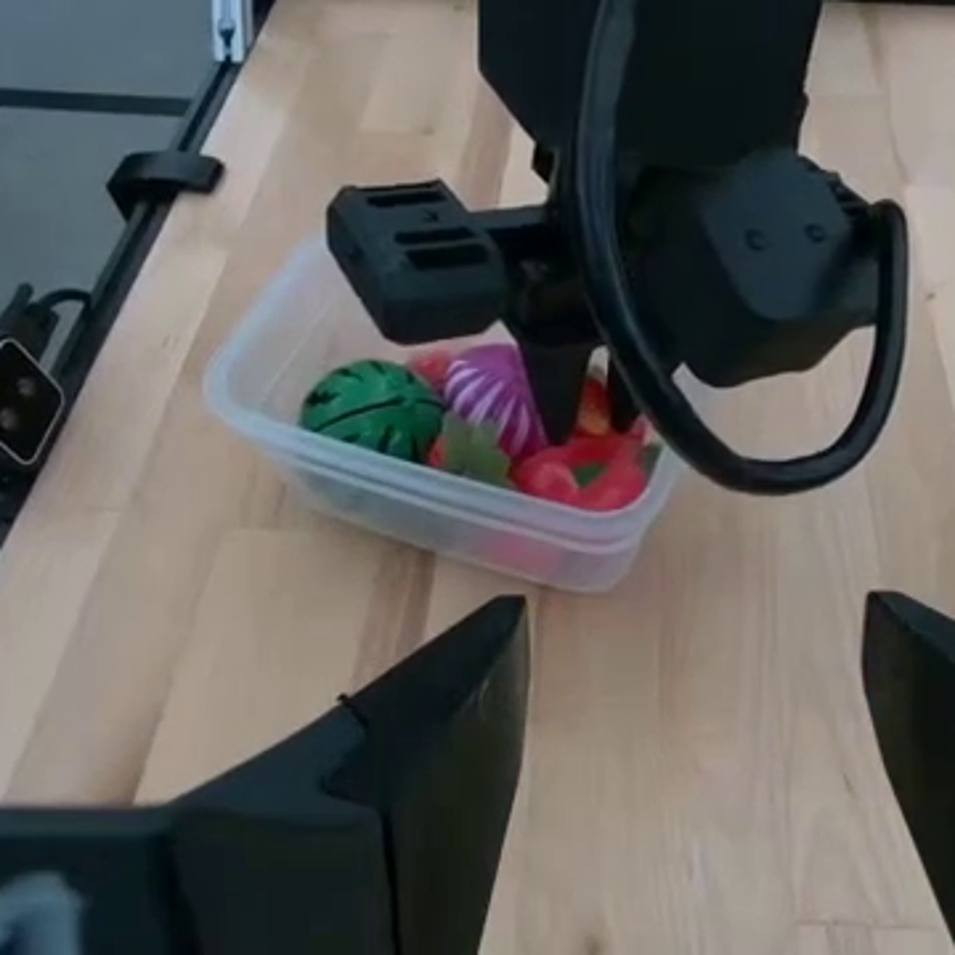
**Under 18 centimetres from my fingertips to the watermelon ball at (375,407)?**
No.

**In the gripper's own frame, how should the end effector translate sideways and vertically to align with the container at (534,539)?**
Left: 37 millimetres, down: 68 millimetres.

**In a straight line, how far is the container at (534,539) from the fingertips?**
193 millimetres.

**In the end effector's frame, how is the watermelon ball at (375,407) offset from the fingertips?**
Left: 100 millimetres, down: 32 millimetres, forward: 217 millimetres.

